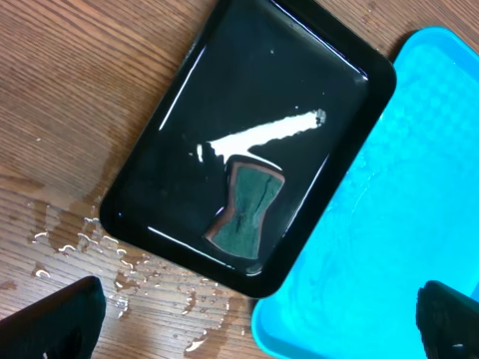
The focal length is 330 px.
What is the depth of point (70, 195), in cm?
29.7
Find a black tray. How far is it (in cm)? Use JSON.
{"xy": [274, 100], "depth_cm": 32.7}
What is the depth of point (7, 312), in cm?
29.9
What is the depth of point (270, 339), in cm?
36.6
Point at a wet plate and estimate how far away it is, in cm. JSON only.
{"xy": [450, 183], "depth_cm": 40.2}
